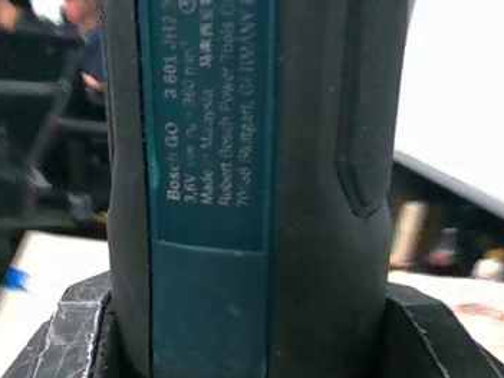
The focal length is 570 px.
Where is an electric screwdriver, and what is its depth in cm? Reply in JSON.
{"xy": [254, 65], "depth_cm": 5.7}
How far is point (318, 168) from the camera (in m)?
0.061
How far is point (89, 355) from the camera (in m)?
0.067
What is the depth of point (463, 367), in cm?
6.5
